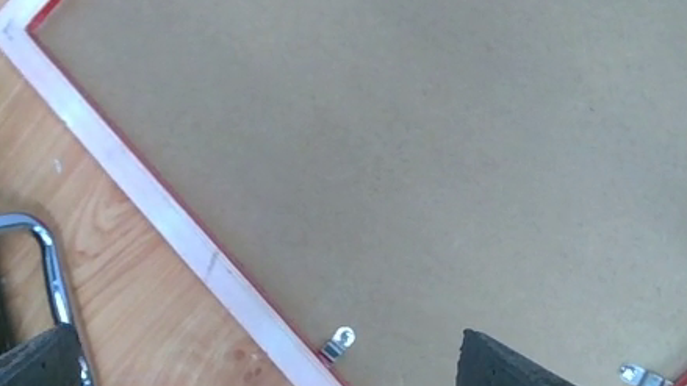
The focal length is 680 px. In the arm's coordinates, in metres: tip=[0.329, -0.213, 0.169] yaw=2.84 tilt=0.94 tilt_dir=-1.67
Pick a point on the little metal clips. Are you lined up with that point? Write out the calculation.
Little metal clips: at (335, 341)
Where the gripper would land, going straight down: (358, 310)
Offset right in the image ≈ -0.009 m
Offset up in the image ≈ -0.014 m
Image right, in the arm's axes = (cos(yaw), sin(yaw)) = (cos(2.84), sin(2.84)) = (-0.955, 0.297)
Image up, in the arm's axes = (-sin(yaw), cos(yaw)) = (-0.297, -0.955)
Move = offset right × image right + offset up × image up = -0.009 × (-0.955, 0.297) + (-0.014) × (-0.297, -0.955) = (0.013, 0.011) m
Goal = tip + move = (0.329, -0.213) + (0.013, 0.011) = (0.342, -0.202) m
Length of the move = √(0.013² + 0.011²) = 0.017 m
Lined up (within 0.02 m)? 0.017 < 0.02, so yes
